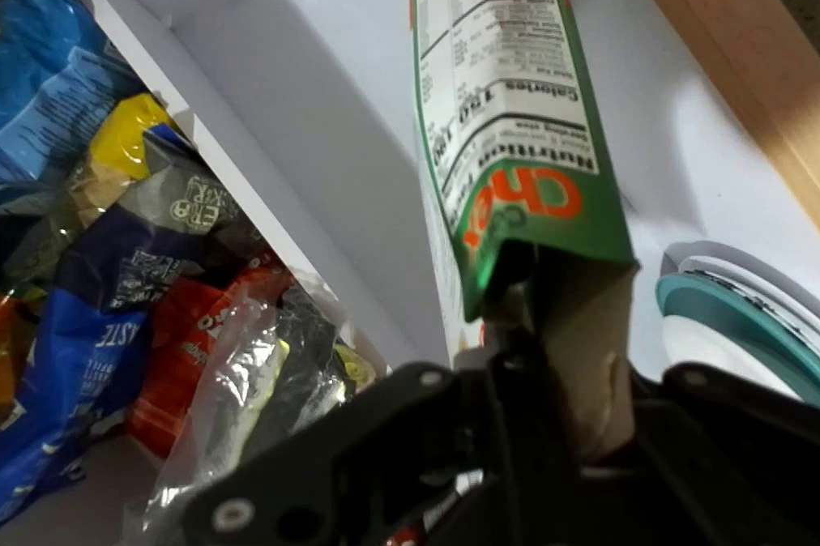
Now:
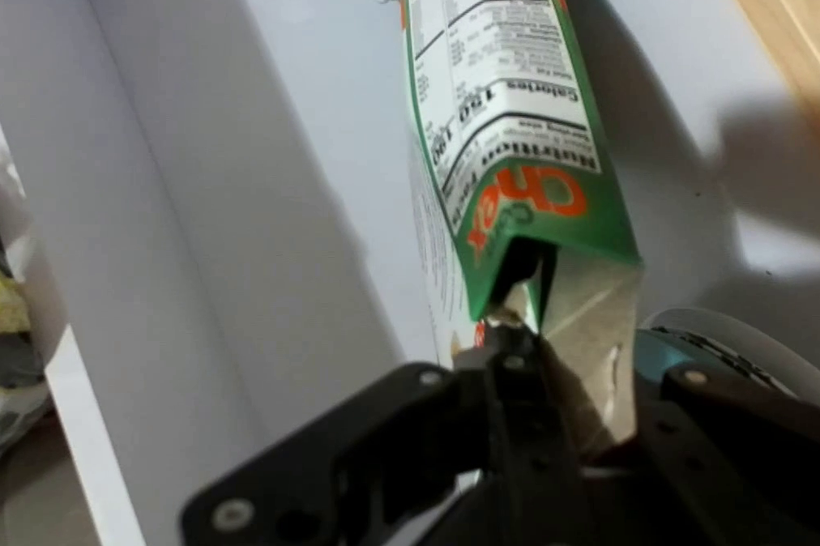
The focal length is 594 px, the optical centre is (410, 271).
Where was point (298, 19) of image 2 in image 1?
[379, 59]
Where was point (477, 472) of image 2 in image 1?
moved
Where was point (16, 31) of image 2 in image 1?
[256, 174]
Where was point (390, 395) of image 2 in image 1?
on the gripper
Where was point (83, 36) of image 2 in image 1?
[238, 124]
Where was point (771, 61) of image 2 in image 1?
[763, 152]
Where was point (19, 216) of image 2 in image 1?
[339, 312]
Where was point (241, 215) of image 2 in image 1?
[377, 225]
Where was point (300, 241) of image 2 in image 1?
[424, 235]
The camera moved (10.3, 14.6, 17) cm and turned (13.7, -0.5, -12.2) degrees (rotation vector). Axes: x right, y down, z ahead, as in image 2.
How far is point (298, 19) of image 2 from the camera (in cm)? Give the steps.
In image 1: (379, 59)
Lens distortion: small
Without the rotation = (379, 59) rotated by (-13.7, 0.5, 12.2) degrees = (414, 207)
Parallax in y = 207 - 19 = 188 px
Pixels from centre = 207 - 271 = -64 px
Depth = (focal length * move down - pixels from centre * move ahead) / parallax = (594 * 14.6 - (-64) * 17) / 188 = (8672.4 - (-1088)) / 188 = 9760.4 / 188 = 51.9 cm
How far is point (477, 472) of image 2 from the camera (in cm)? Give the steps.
In image 1: it moved, so can't triangulate
Depth ~ 12.9 cm
